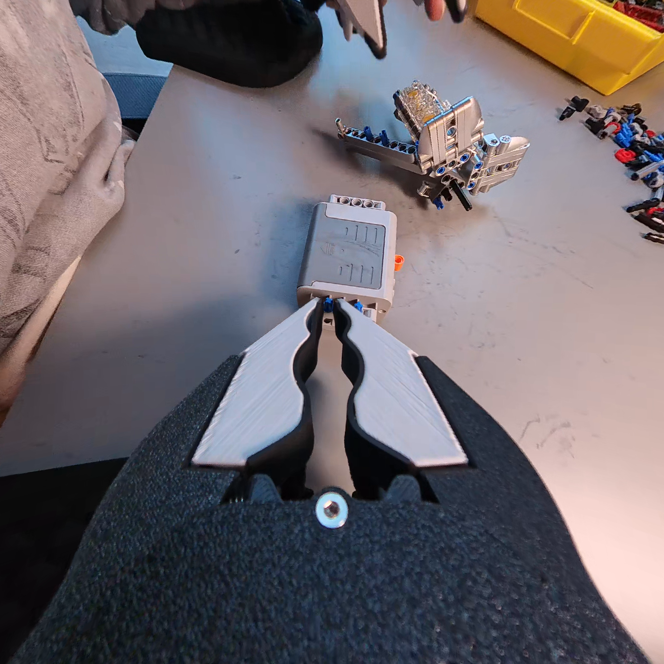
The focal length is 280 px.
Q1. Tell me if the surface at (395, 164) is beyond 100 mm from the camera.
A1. Yep

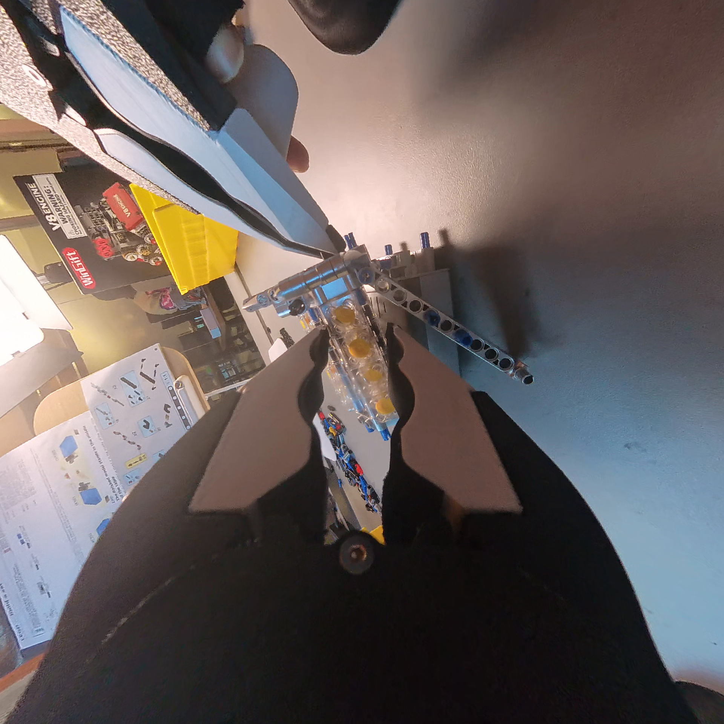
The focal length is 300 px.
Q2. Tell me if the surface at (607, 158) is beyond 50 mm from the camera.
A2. Yep

